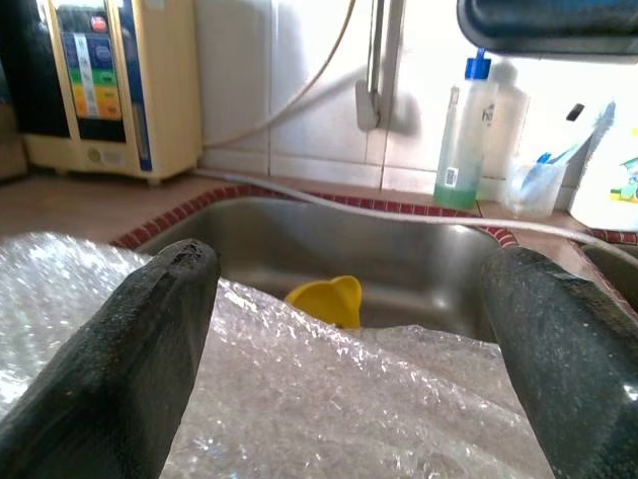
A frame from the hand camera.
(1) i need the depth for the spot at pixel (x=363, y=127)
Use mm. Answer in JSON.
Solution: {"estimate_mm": 556}
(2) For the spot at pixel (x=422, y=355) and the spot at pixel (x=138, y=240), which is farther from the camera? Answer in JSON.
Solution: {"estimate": "spot at pixel (x=138, y=240)"}
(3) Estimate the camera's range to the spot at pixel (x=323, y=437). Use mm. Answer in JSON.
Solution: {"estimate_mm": 180}
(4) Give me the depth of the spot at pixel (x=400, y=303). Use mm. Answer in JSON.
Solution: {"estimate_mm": 595}
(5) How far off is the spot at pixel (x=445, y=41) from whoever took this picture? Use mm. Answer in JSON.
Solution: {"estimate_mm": 559}
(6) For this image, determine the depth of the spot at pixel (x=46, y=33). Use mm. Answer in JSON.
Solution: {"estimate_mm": 500}
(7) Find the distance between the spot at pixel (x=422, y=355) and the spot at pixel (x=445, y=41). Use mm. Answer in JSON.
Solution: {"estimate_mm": 490}
